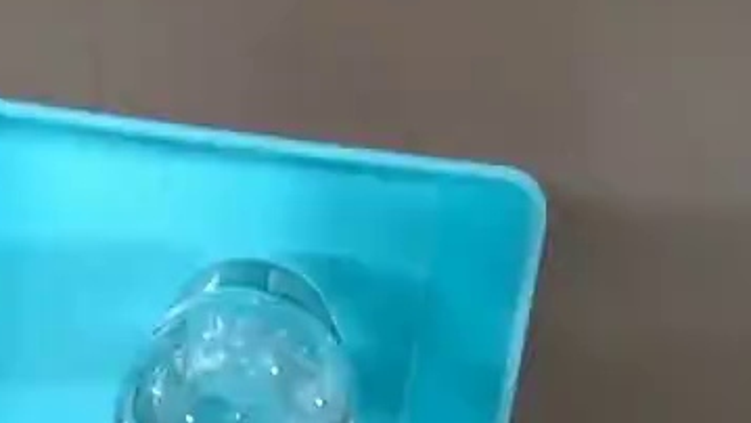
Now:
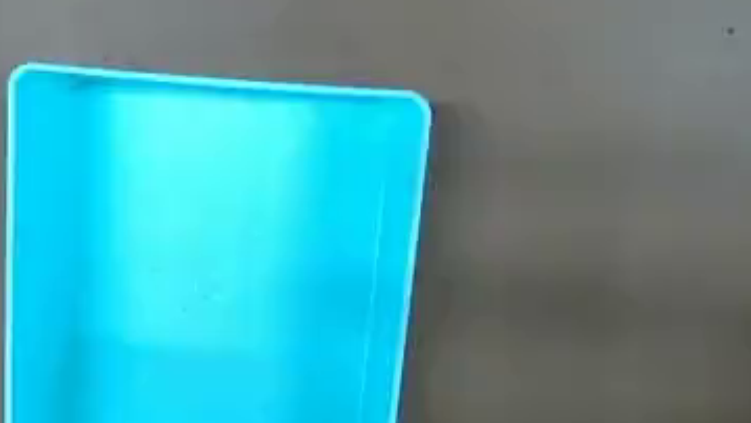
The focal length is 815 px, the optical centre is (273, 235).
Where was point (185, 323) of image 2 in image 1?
out of view
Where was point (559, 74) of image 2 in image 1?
[702, 153]
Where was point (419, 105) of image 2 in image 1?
[526, 195]
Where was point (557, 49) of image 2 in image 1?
[701, 113]
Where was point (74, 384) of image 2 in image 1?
out of view
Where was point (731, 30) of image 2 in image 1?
out of view
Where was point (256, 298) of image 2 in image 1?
out of view
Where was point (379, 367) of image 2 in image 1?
out of view
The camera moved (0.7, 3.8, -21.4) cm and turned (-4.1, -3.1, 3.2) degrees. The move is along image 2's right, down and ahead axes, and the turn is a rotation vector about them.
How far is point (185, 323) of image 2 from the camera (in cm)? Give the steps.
Same point in image 1: out of view, so can't triangulate
Estimated depth ≈ 58.9 cm
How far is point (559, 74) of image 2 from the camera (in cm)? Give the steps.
Same point in image 1: (702, 153)
Lens distortion: small
Corrected for the turn = (702, 153) rotated by (4.1, 3.1, -3.2) degrees = (758, 64)
Disparity in x = 758 - 559 = 199 px
Pixels from centre = 758 - 273 = 485 px
Depth = (focal length * move right - pixels from centre * move ahead) / disparity = (815 * 0.7 - 485 * (-21.4)) / 199 = (570.5 - (-10379)) / 199 = 10949.5 / 199 = 55.0 cm
